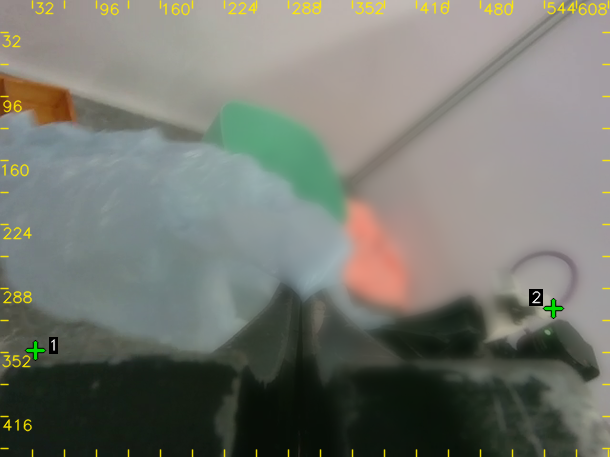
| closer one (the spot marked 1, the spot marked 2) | the spot marked 2 |
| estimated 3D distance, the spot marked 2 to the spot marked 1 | 60.6 cm |
